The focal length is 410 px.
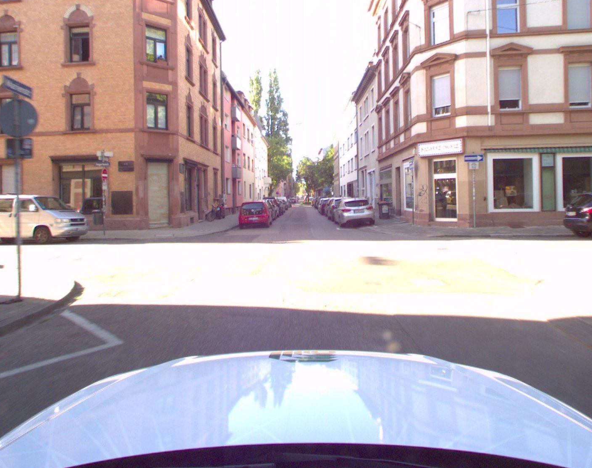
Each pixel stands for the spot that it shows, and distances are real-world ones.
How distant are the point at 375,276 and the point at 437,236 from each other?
903 centimetres

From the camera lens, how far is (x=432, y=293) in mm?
6449

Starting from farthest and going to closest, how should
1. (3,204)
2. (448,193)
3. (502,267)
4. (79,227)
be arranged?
(448,193), (3,204), (79,227), (502,267)

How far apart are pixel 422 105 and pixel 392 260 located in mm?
12032

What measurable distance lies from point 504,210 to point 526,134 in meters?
3.30

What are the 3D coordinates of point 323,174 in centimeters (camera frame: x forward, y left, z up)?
(7601, -531, 1114)

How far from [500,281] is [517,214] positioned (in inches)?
467

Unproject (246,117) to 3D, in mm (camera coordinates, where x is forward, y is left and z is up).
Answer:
(46045, 5651, 13400)

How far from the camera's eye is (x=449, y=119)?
58.6 feet

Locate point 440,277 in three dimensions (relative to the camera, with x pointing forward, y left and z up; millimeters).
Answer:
(7632, -2681, -780)

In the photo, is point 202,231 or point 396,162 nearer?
point 202,231

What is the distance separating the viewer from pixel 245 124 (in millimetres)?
45855

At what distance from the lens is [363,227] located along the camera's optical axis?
20.1m

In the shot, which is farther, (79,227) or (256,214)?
(256,214)

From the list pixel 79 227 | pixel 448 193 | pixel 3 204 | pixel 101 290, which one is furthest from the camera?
pixel 448 193

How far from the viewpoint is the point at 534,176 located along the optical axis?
56.4 ft

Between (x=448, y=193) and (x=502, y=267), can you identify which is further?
(x=448, y=193)

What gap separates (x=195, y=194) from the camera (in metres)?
24.0

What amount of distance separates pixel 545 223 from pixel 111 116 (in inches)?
790

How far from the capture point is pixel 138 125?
62.7 ft

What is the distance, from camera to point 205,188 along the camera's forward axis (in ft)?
89.3

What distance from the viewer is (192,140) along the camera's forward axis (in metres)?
22.7

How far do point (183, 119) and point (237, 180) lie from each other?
18.2m
